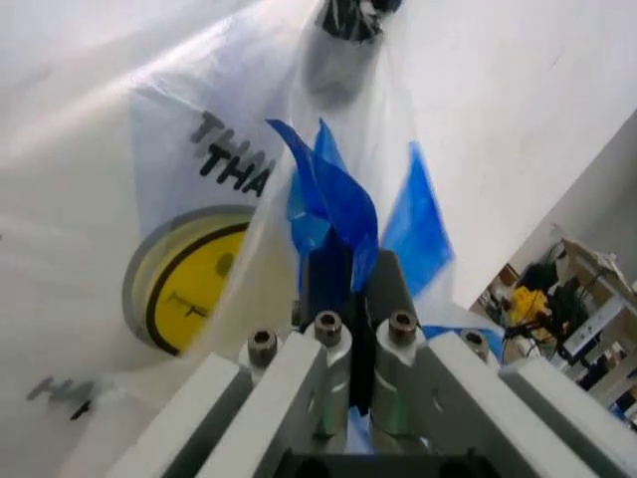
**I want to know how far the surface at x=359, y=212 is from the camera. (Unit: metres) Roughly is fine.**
0.12 m

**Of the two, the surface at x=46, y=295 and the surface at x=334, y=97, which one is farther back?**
The surface at x=334, y=97

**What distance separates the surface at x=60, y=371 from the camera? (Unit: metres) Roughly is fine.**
0.21 m

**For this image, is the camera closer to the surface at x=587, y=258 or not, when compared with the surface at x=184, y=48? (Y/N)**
N

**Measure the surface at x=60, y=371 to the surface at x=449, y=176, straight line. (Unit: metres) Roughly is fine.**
0.39 m

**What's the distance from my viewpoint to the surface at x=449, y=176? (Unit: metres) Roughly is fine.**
0.39 m

